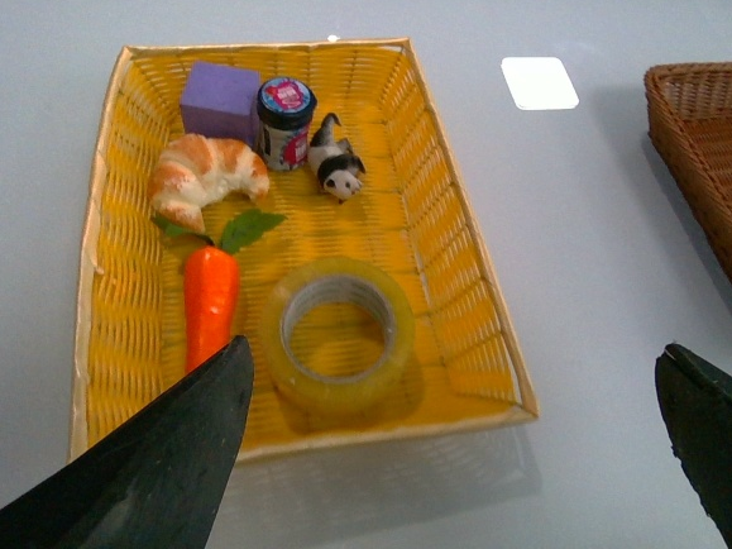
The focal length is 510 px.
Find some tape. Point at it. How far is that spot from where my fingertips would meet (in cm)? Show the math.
Where the fingertips would meet: pixel (447, 358), depth ≈ 10.2 cm
Tape: pixel (330, 280), depth ≈ 37.4 cm
Ahead = object depth - fingertip depth = 37.4 - 10.2 = 27.2 cm
Right of the fingertips ≈ -6.3 cm
Down from the fingertips ≈ -0.1 cm
Distance = √(ahead² + right² + down²) = √(27.2² + (-6.3)² + (-0.1)²) = 27.9 cm
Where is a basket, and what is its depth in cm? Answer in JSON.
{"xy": [728, 124], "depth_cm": 61.2}
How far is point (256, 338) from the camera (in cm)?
38.8
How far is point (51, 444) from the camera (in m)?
0.339
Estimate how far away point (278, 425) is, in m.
0.359
